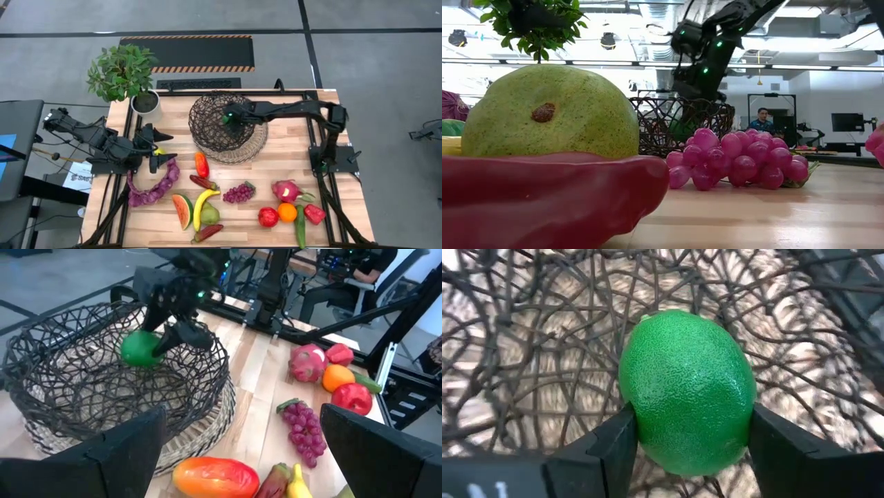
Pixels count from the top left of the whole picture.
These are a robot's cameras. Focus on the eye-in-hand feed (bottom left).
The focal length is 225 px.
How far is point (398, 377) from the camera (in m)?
0.679
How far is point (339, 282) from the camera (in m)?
2.227
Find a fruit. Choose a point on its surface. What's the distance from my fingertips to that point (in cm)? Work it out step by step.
Where the fingertips would meet: at (244, 415), depth ≈ 11.0 cm
Fruit: at (140, 349), depth ≈ 37.5 cm
Forward = object depth - fingertip depth = 37.5 - 11.0 = 26.5 cm
Right of the fingertips ≈ -14.8 cm
Down from the fingertips ≈ -6.3 cm
Total distance = √(forward² + right² + down²) = √(26.5² + (-14.8)² + (-6.3)²) = 31.0 cm
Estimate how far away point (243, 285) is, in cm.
274.5
